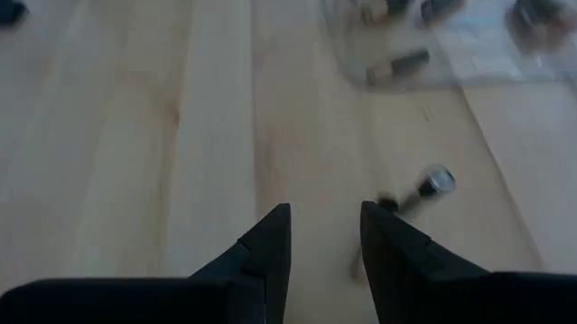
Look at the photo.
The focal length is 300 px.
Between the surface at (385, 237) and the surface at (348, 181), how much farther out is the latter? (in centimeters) 8.9 cm
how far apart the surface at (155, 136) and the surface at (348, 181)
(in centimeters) 11.8 cm
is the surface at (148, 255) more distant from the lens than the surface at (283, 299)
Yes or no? Yes
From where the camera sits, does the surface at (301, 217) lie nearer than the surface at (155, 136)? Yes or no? Yes
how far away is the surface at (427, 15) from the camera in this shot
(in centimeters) 23.5 cm
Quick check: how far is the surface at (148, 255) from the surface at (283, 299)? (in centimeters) 9.1 cm
